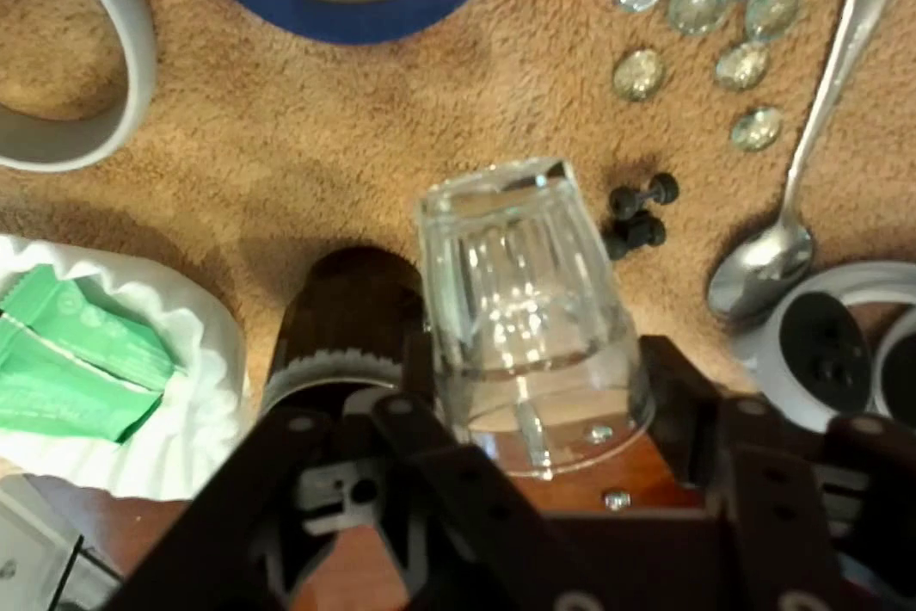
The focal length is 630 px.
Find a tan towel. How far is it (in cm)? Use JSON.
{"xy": [304, 132], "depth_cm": 24.7}
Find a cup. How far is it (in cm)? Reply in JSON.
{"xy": [537, 367], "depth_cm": 13.9}
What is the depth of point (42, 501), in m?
1.790
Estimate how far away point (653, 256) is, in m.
0.284
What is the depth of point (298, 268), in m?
0.288
